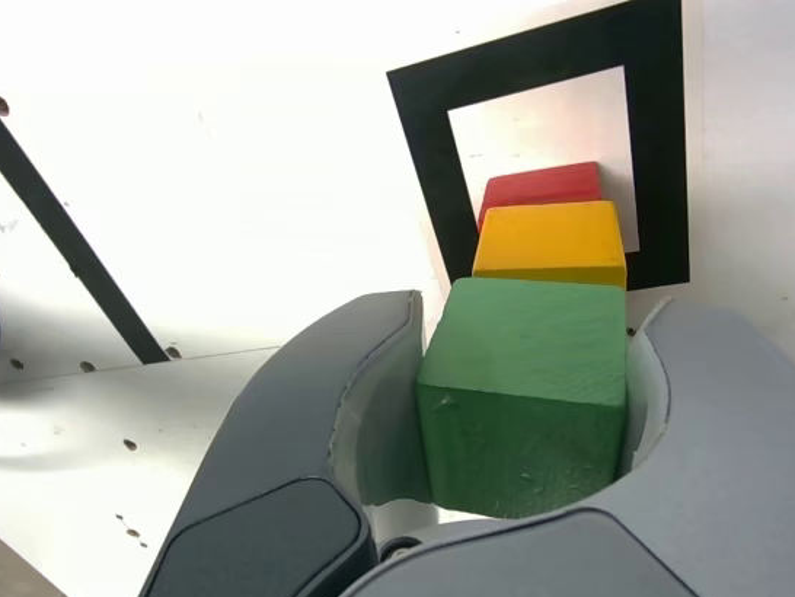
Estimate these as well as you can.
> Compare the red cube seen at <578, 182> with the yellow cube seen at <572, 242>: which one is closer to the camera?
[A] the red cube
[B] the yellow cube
B
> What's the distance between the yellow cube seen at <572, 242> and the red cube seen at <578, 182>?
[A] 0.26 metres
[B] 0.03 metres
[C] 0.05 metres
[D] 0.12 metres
C
